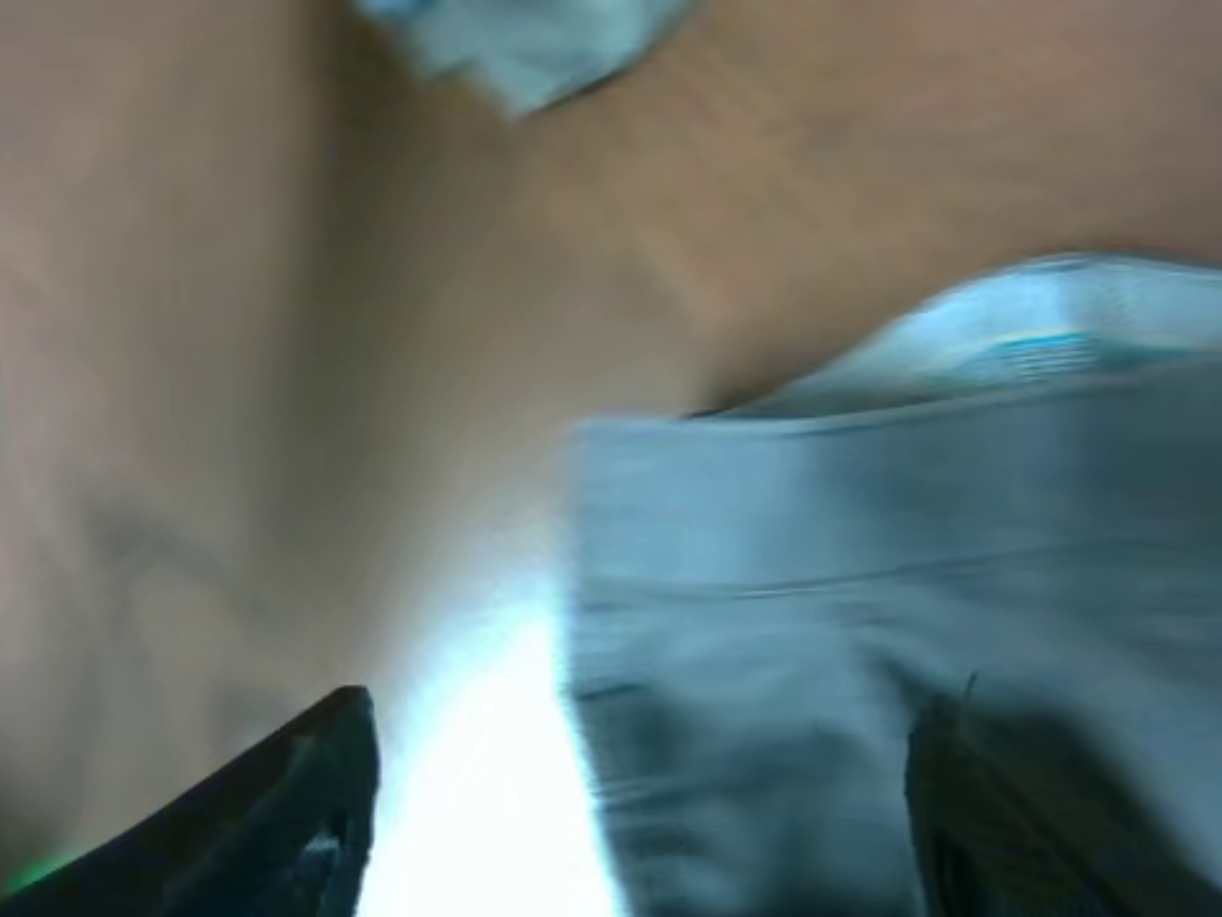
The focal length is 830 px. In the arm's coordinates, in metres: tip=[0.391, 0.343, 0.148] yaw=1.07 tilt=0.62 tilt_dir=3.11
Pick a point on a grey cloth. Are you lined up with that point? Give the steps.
Grey cloth: at (1073, 543)
Spot straight below the gripper: (785, 649)
Error right in the picture ≈ 0.063 m
Error up in the picture ≈ 0.026 m
Picture right, in the arm's axes = (cos(yaw), sin(yaw)) = (cos(1.07), sin(1.07)) = (0.480, 0.877)
Picture up, in the arm's axes = (-sin(yaw), cos(yaw)) = (-0.877, 0.480)
Move = error right × picture right + error up × picture up = 0.063 × (0.480, 0.877) + 0.026 × (-0.877, 0.480) = (0.007, 0.068) m
Target = tip + move = (0.391, 0.343) + (0.007, 0.068) = (0.398, 0.411) m
Length of the move = √(0.007² + 0.068²) = 0.068 m
Lined up (within 0.02 m)? 0.068 ≥ 0.02, so no
